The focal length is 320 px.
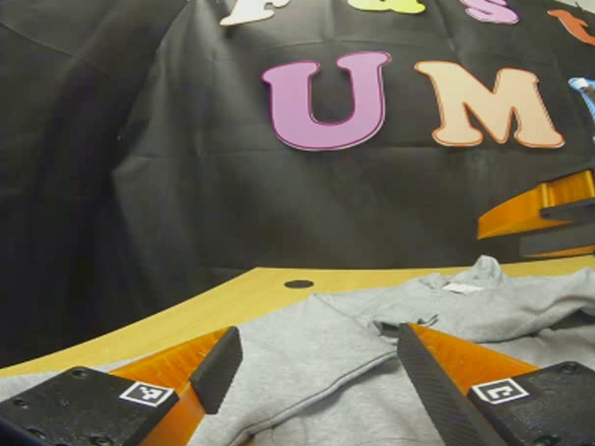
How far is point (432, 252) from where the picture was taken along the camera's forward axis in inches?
24.57

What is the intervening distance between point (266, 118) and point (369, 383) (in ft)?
2.043

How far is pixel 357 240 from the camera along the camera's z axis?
0.641m

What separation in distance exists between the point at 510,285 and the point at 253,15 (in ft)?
2.929

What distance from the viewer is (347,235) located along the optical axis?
64.4 cm

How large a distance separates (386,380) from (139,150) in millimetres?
724

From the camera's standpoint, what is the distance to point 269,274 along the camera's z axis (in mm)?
634

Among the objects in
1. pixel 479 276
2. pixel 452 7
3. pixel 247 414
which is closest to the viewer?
pixel 247 414

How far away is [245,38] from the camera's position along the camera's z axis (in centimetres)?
66.3

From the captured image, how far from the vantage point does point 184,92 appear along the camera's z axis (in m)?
0.683

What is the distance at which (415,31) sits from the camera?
614 millimetres

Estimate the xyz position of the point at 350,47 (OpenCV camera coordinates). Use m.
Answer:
(0.117, -0.470, 0.630)

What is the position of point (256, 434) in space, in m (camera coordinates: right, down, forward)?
(-0.025, 0.133, 0.136)

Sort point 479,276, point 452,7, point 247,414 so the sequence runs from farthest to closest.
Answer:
point 452,7 > point 479,276 > point 247,414

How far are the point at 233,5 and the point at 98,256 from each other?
2.686 feet

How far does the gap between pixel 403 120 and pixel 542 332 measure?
0.549 meters

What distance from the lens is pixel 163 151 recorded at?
67.5 centimetres

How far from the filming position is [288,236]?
0.667 metres

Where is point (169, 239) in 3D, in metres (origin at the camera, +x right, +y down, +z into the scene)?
(-0.292, 0.045, 0.678)

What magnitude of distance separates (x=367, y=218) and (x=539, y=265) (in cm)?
39.6

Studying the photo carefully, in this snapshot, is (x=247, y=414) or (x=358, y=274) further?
(x=358, y=274)

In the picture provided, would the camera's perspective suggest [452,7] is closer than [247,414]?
No

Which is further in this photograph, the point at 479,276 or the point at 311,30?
the point at 311,30
